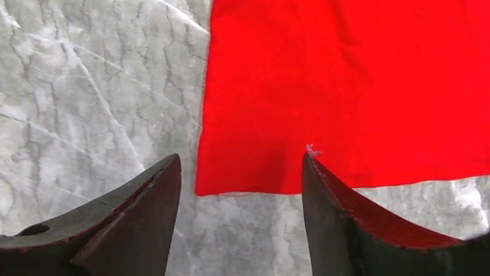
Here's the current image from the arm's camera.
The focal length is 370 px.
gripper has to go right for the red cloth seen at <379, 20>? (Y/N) Y
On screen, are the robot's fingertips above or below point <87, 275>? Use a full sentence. In the picture, the robot's fingertips are above point <87, 275>.
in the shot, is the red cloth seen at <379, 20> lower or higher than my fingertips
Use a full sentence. In the shot, the red cloth seen at <379, 20> appears higher than the fingertips.
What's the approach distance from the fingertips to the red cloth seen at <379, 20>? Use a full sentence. Ignoring sideways offset, the red cloth seen at <379, 20> is ahead of the fingertips along the approach axis by 59 millimeters.
